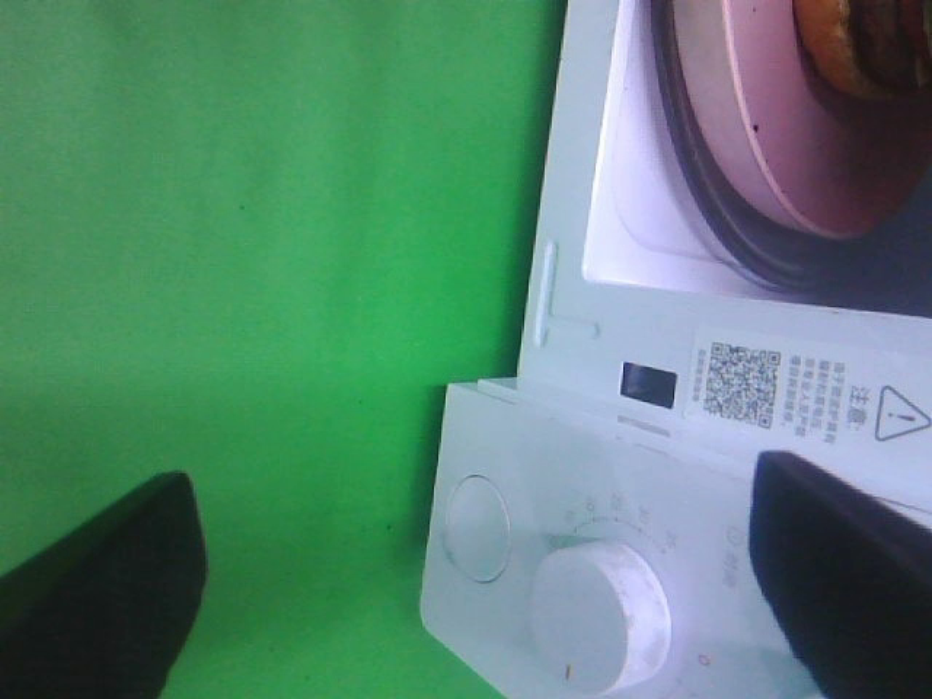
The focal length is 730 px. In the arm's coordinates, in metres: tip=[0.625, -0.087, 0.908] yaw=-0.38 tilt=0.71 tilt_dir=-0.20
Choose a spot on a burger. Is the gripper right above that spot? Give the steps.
Burger: at (865, 44)
Spot straight below the gripper: (162, 338)
Error right in the image ≈ 0.251 m
Error up in the image ≈ 0.098 m
Image right, in the arm's axes = (cos(yaw), sin(yaw)) = (cos(-0.38), sin(-0.38)) = (0.929, -0.371)
Image up, in the arm's axes = (-sin(yaw), cos(yaw)) = (0.371, 0.929)
Move = error right × image right + error up × image up = 0.251 × (0.929, -0.371) + 0.098 × (0.371, 0.929) = (0.270, -0.002) m
New position = tip + move = (0.625, -0.087) + (0.270, -0.002) = (0.895, -0.089) m
Distance to move = √(0.270² + (-0.002)²) = 0.270 m
Lined up (within 0.02 m)? 0.270 ≥ 0.02, so no
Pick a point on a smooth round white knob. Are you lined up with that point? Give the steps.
Smooth round white knob: at (600, 612)
Spot straight below the gripper: (162, 338)
Error right in the image ≈ 0.060 m
Error up in the image ≈ -0.055 m
Image right, in the arm's axes = (cos(yaw), sin(yaw)) = (cos(-0.38), sin(-0.38)) = (0.929, -0.371)
Image up, in the arm's axes = (-sin(yaw), cos(yaw)) = (0.371, 0.929)
Move = error right × image right + error up × image up = 0.060 × (0.929, -0.371) + (-0.055) × (0.371, 0.929) = (0.035, -0.073) m
New position = tip + move = (0.625, -0.087) + (0.035, -0.073) = (0.660, -0.160) m
Distance to move = √(0.035² + (-0.073)²) = 0.081 m
Lined up (within 0.02 m)? 0.081 ≥ 0.02, so no
